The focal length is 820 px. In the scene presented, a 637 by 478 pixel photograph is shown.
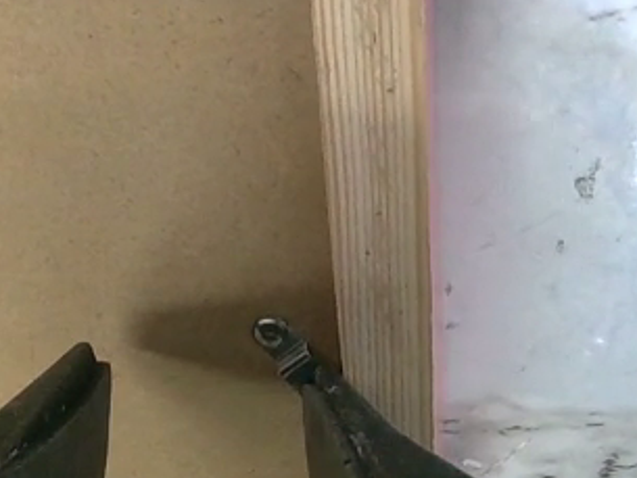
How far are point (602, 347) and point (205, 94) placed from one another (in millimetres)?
83

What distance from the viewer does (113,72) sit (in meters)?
0.14

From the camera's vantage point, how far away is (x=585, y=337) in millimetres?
150

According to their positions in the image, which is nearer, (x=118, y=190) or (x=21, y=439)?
(x=21, y=439)

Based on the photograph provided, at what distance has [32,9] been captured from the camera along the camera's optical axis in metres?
0.14

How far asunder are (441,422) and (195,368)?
5.1 centimetres

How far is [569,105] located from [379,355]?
0.05m

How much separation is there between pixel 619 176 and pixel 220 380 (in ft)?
0.28

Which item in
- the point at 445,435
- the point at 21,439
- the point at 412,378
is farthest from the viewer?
the point at 445,435

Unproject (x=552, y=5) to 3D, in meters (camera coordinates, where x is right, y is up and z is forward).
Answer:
(0.035, 0.035, 0.129)

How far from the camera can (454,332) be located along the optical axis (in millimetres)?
154

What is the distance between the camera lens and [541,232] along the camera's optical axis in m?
0.14

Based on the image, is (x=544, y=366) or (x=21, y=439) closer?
(x=21, y=439)

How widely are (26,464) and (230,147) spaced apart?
72mm

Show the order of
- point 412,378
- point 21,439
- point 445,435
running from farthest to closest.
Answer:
point 445,435 → point 412,378 → point 21,439

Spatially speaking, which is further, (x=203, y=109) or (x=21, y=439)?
(x=203, y=109)

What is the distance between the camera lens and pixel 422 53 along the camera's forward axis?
126 millimetres

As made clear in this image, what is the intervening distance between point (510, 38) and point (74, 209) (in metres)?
0.08

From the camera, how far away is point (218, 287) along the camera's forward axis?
0.16m

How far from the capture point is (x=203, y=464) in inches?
6.97

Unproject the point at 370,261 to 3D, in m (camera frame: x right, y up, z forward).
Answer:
(0.008, -0.004, 0.138)

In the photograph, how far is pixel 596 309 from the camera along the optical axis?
147 mm

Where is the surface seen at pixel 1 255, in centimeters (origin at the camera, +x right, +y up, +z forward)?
(-6.5, -0.3, 16.3)
